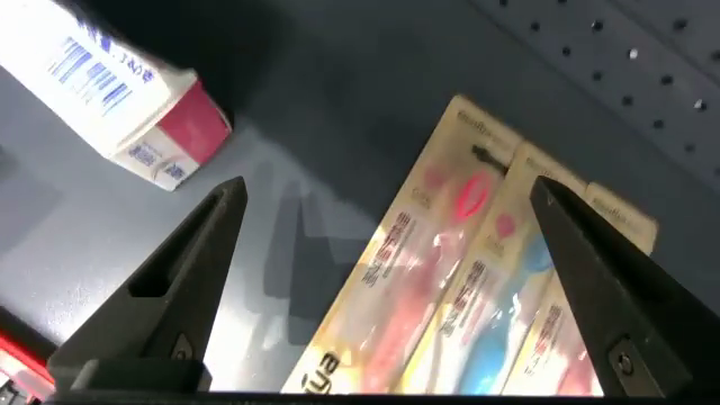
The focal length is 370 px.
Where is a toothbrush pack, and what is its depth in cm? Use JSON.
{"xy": [361, 347], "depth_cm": 17.8}
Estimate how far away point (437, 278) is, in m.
0.19
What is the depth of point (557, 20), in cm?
21.6
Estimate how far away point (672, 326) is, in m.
0.07
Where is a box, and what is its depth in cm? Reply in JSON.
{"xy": [136, 106], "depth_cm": 12.9}
